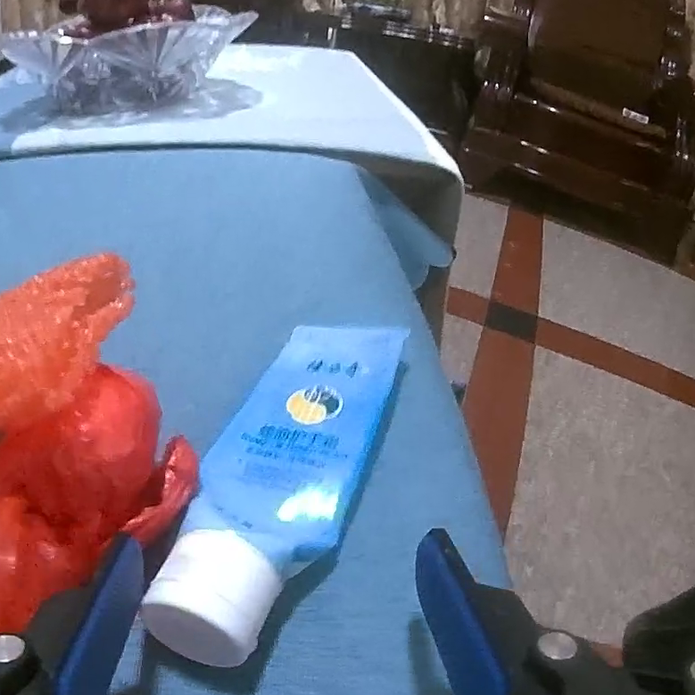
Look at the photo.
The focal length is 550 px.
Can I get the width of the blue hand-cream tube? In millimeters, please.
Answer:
Roughly 44mm
